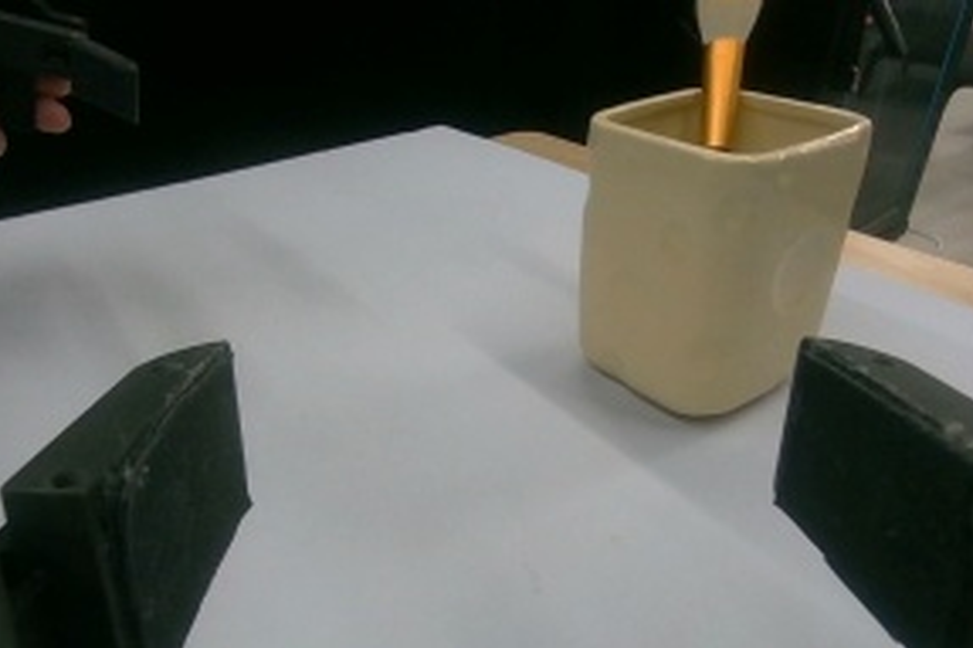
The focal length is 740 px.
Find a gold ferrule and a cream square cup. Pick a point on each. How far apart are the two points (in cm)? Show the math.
Gold ferrule: pixel (723, 49), depth ~ 30.4 cm
Cream square cup: pixel (713, 229), depth ~ 25.2 cm
Offset in the image plane ~ 9.1 cm
Depth offset = 30.4 - 25.2 = 5.2 cm
Straight-line distance = sqrt(offset in the image plane**2 + depth offset**2) = sqrt(9.1**2 + 5.2**2) = 10.5 cm
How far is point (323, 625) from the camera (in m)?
0.227
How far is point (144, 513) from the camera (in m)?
0.073
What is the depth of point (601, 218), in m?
0.293
